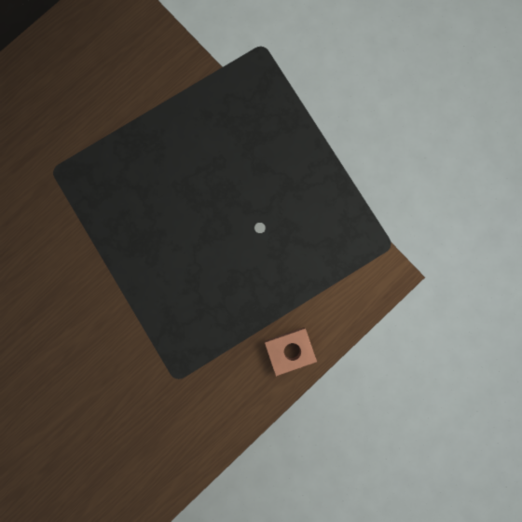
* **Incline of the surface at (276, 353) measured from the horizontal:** 0°
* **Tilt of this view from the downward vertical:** 4°
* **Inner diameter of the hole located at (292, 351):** 29 millimetres
